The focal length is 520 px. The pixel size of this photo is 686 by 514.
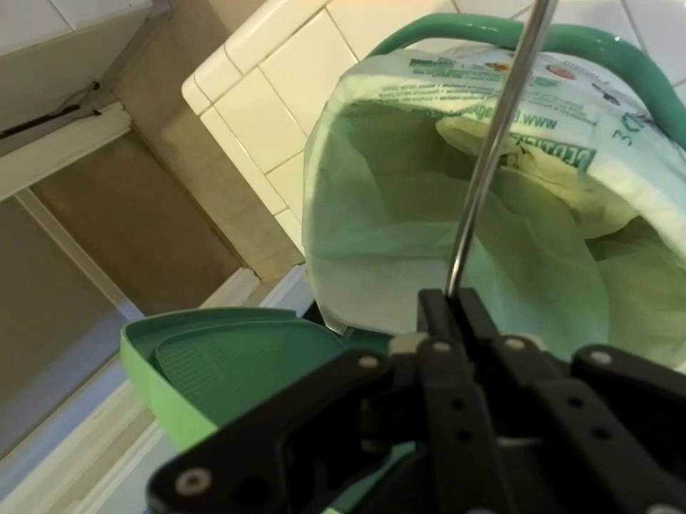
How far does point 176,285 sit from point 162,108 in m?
1.111

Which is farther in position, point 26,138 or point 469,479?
point 26,138

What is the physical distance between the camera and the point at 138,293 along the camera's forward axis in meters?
3.213

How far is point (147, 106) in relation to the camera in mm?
2171

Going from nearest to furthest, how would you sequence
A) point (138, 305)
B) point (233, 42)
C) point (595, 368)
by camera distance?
point (595, 368), point (233, 42), point (138, 305)

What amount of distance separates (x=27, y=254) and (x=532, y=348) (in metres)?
3.342

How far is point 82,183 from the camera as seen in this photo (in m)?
2.744

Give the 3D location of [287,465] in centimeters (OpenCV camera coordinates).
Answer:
(-1.0, 3.8, 9.4)

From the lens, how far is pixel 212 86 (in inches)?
25.29

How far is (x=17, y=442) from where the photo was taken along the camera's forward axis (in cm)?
276.5

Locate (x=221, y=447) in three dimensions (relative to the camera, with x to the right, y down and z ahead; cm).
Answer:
(-2.2, 3.4, 9.3)

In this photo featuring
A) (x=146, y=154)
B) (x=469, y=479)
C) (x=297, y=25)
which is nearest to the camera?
(x=469, y=479)

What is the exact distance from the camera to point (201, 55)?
189.5 cm

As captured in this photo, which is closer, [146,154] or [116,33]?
[116,33]

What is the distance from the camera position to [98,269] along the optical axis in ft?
10.604

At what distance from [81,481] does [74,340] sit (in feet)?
4.558

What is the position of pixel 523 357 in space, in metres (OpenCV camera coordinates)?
(0.042, 0.024, 0.121)

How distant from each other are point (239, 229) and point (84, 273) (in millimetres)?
1364

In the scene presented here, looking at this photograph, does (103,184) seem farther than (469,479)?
Yes

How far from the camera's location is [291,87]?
590 millimetres

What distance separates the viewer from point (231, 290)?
8.017 ft

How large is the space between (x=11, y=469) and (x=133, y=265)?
1170mm

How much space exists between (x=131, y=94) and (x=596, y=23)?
6.917ft
